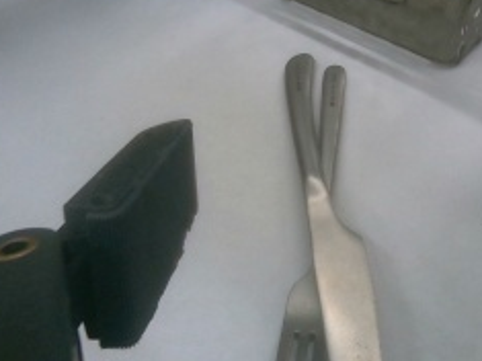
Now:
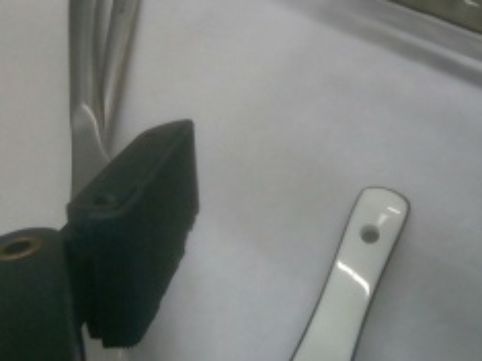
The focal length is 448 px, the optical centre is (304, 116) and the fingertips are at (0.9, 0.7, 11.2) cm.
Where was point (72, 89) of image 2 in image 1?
[299, 163]
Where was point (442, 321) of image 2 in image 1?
out of view
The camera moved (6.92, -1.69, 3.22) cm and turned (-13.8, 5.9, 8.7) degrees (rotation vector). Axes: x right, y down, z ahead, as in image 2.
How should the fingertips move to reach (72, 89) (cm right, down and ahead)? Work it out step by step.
Match in image 1: (299, 163)
Lens distortion: small
Without the rotation = (299, 163) rotated by (13.8, -5.9, -8.7) degrees = (251, 59)
Disparity in x = 251 − 72 = 179 px
Pixels from centre = 251 − 304 = -53 px
Depth = (focal length × move right − pixels from centre × move ahead) / disparity = (448 × 6.92 − (-53) × 3.22) / 179 = (3100.16 − (-170.66)) / 179 = 3270.82 / 179 = 18.3 cm
Right of the camera = (x − centre x) × depth / focal length = (72 − 304) × 18.3 / 448 = -9.5 cm
Down from the camera = (y − centre y) × depth / focal length = (89 − 116) × 18.3 / 448 = -1.1 cm
Offset = (right, down, depth) − fingertips = (-9.5, -1.1, 18.3) − (0.9, 0.7, 11.2) = (-10.4, -1.8, 7.1) cm
Between the fingers? no
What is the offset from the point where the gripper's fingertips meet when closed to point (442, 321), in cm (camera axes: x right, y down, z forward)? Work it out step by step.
Match in image 1: out of view, so can't triangulate
Estimated depth ≈ 13.4 cm
Right of the camera = (x − centre x) × depth / focal length = (442 − 304) × 13.4 / 448 = 4.1 cm
Down from the camera = (y − centre y) × depth / focal length = (321 − 116) × 13.4 / 448 = 6.1 cm
Offset = (right, down, depth) − fingertips = (4.1, 6.1, 13.4) − (0.9, 0.7, 11.2) = (3.2, 5.4, 2.2) cm
Between the fingers? no
